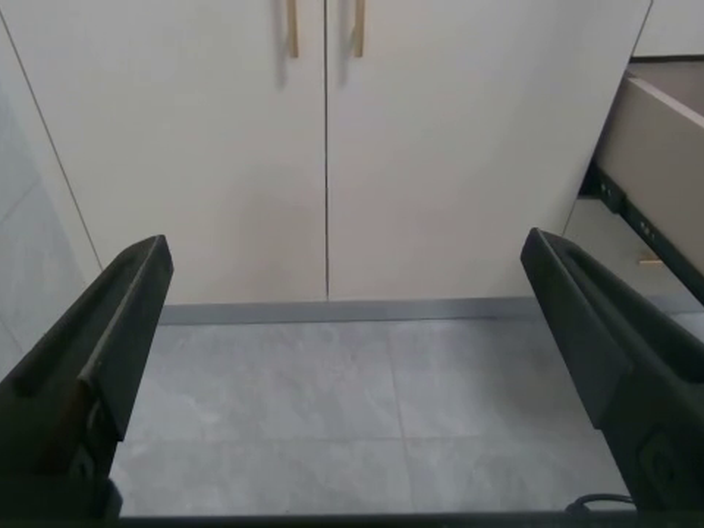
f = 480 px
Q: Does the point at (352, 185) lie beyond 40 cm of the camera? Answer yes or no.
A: yes
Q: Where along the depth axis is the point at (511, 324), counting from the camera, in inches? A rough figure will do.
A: Depth: 42 in.
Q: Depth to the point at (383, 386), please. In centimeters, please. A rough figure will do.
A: It's roughly 92 cm from the lens.
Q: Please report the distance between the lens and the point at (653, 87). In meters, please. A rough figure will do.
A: Roughly 0.68 m from the viewpoint.
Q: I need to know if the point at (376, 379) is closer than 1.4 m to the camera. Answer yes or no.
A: yes
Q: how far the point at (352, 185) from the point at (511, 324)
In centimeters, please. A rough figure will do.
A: I get 52 cm.
